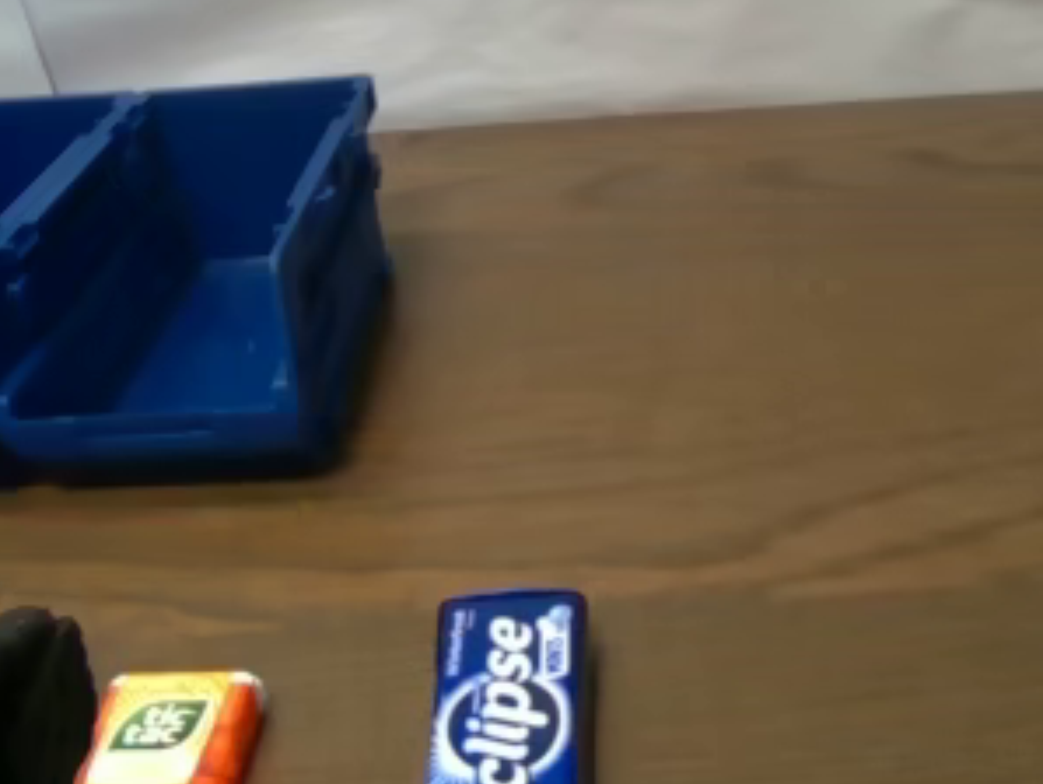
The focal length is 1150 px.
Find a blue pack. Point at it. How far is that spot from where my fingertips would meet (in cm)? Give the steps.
Where the fingertips would meet: at (630, 622), depth ~ 9.9 cm
Blue pack: at (512, 698), depth ~ 26.6 cm
Ahead = object depth - fingertip depth = 26.6 - 9.9 = 16.7 cm
Right of the fingertips ~ -2.7 cm
Down from the fingertips ~ 6.9 cm
Straight-line distance = sqrt(ahead**2 + right**2 + down**2) = sqrt(16.7**2 + (-2.7)**2 + 6.9**2) = 18.3 cm
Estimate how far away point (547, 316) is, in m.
0.45
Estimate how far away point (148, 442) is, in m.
0.36
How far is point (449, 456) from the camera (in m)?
0.38
